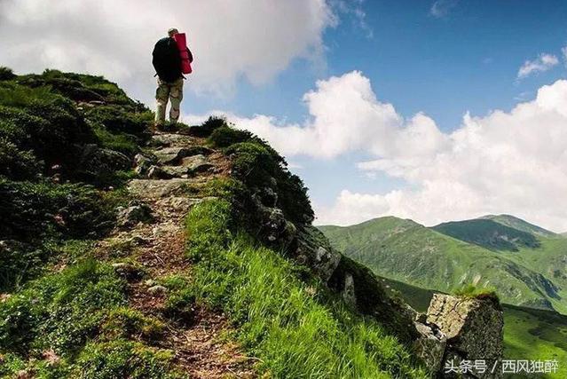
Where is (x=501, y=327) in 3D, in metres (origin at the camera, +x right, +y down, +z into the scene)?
(11.99, 7.60, 22.33)

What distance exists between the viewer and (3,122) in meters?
12.5

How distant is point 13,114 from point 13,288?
7.65 m

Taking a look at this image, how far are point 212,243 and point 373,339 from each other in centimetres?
438

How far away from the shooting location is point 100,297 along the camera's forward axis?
7603 mm

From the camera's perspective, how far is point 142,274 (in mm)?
8723

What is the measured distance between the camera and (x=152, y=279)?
8661mm

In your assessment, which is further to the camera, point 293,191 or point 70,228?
point 293,191

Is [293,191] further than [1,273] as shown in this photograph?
Yes

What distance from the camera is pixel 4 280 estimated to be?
26.3 feet

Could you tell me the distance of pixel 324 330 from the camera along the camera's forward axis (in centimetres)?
791

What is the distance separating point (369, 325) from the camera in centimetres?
1045

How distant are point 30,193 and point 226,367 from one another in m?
7.45

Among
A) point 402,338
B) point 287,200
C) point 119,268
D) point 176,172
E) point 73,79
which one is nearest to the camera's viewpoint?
point 119,268

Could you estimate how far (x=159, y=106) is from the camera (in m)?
21.4

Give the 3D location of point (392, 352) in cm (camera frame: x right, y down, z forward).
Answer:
(248, 371, 923)

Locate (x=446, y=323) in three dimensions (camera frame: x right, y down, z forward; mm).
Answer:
(8374, 6876, 20859)

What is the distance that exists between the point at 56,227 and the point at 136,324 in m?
4.56

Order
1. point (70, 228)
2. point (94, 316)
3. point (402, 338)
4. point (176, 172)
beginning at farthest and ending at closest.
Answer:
point (176, 172) > point (402, 338) > point (70, 228) > point (94, 316)

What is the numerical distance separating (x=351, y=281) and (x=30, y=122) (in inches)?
497

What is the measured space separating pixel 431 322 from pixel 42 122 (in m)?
19.0

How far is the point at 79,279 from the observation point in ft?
26.0

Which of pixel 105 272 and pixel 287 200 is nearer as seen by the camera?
pixel 105 272
